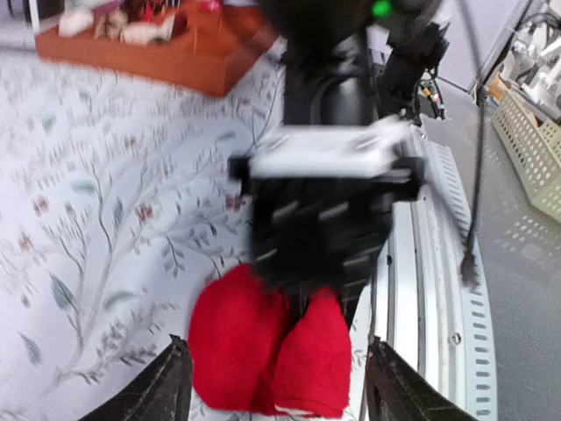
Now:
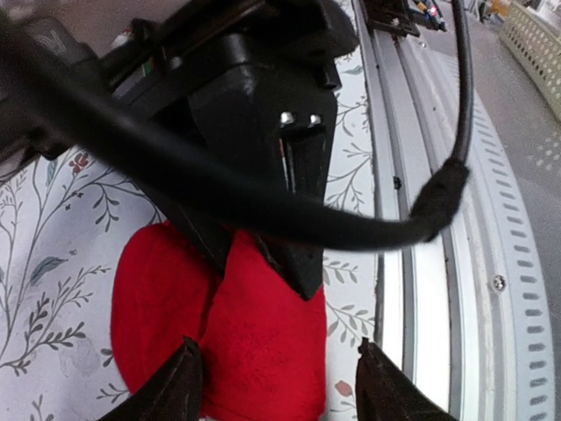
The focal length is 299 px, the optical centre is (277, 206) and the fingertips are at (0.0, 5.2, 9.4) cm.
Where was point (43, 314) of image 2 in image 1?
[118, 336]
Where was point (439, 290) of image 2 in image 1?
[412, 340]
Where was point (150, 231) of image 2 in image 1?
[221, 280]
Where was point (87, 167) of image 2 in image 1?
[154, 221]
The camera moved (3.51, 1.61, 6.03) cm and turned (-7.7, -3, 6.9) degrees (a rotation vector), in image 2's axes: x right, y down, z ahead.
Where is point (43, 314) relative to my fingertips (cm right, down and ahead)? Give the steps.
Same point in image 1: (118, 336)
Lens distortion: too large to triangulate
Estimated depth: about 11.1 cm
Right of the camera: about -11.7 cm
Down from the camera: about 5.4 cm
From the fingertips = (right, down, depth) - fingertips = (-11.7, 5.4, 11.1) - (0.0, 5.2, 9.4) = (-11.7, 0.2, 1.7) cm
Between the fingers? no
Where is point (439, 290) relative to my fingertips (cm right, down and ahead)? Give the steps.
Same point in image 1: (412, 340)
Lens distortion: too large to triangulate
Estimated depth: about 13.7 cm
Right of the camera: about 8.5 cm
Down from the camera: about 4.4 cm
From the fingertips = (right, down, depth) - fingertips = (8.5, 4.4, 13.7) - (0.0, 5.2, 9.4) = (8.5, -0.8, 4.3) cm
Between the fingers? no
